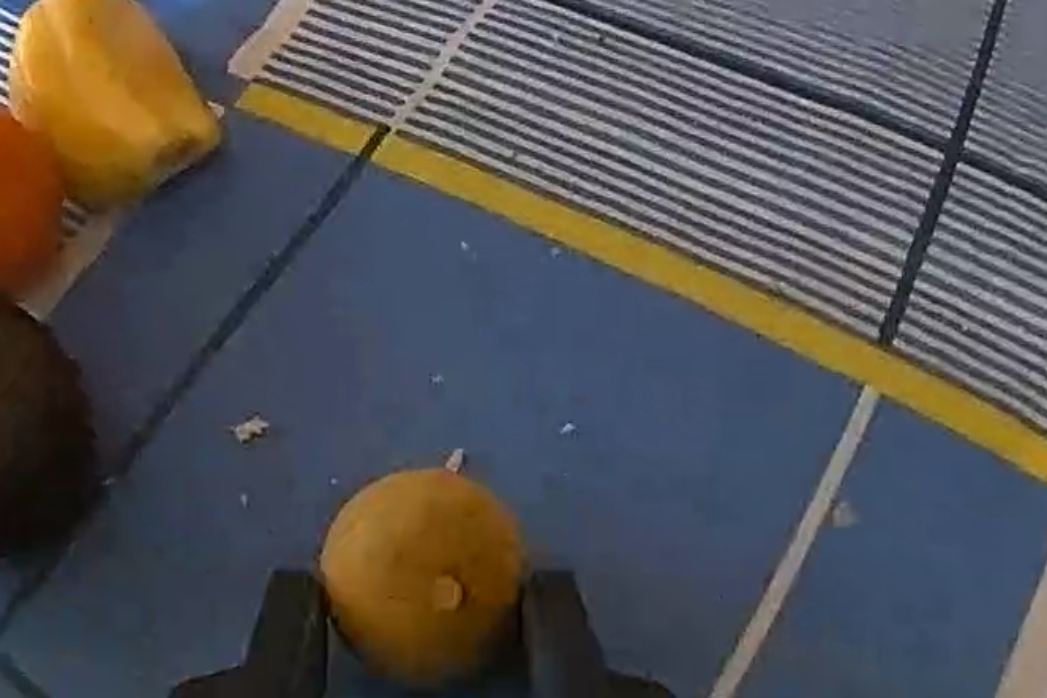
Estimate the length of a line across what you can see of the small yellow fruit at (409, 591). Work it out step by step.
True span ≈ 2.6 cm
Endpoints: (370, 667), (470, 478)
Apparent span = √((470 − 370)² + (667 − 478)²) = 214 px
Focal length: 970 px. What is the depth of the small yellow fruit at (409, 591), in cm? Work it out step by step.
Depth = focal length × true span / apparent span = 970 × 2.6 / 214 = 11.8 cm
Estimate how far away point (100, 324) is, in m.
0.164
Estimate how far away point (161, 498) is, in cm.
14.5
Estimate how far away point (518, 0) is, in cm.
18.5
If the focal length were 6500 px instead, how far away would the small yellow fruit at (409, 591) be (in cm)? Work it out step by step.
Depth = focal length × true span / apparent span = 6500 × 2.6 / 214 = 79.0 cm
